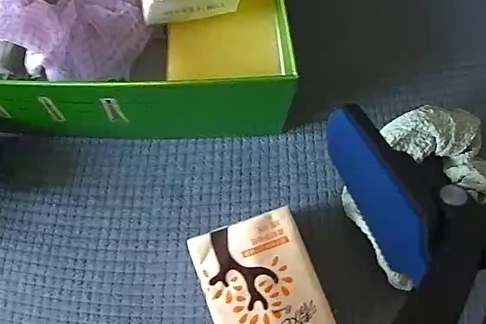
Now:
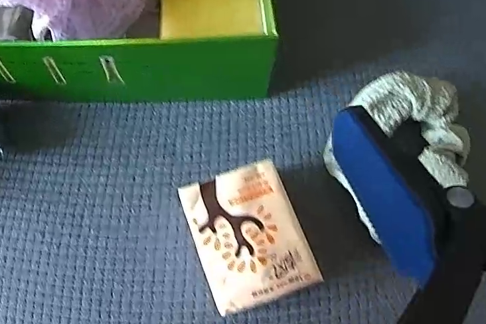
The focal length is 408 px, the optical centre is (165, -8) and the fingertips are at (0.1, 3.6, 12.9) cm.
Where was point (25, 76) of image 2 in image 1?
[20, 112]
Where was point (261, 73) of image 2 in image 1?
[277, 110]
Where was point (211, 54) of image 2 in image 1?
[223, 94]
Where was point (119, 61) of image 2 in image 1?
[122, 101]
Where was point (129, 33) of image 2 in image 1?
[132, 68]
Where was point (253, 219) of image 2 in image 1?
[267, 271]
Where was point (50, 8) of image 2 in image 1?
[45, 44]
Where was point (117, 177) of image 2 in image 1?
[121, 221]
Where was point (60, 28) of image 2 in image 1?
[56, 65]
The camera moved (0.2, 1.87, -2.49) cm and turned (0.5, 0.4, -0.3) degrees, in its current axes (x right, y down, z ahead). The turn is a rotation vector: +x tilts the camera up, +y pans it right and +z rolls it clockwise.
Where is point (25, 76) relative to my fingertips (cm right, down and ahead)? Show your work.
Match in image 1: (20, 112)
Lens distortion: too large to triangulate
Depth ≈ 24.3 cm
Right of the camera ≈ -8.8 cm
Down from the camera ≈ 5.3 cm
From the fingertips = (right, down, depth) − fingertips = (-8.8, 5.3, 24.3) − (0.1, 3.6, 12.9) = (-8.9, 1.7, 11.4) cm
If I closed now, would that point be between the fingertips? no
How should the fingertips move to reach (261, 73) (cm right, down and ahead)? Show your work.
Match in image 1: (277, 110)
Lens distortion: too large to triangulate
Depth ≈ 22.9 cm
Right of the camera ≈ 5.6 cm
Down from the camera ≈ 4.7 cm
From the fingertips = (right, down, depth) − fingertips = (5.6, 4.7, 22.9) − (0.1, 3.6, 12.9) = (5.5, 1.1, 10.0) cm
If I closed now, would that point be between the fingertips? no
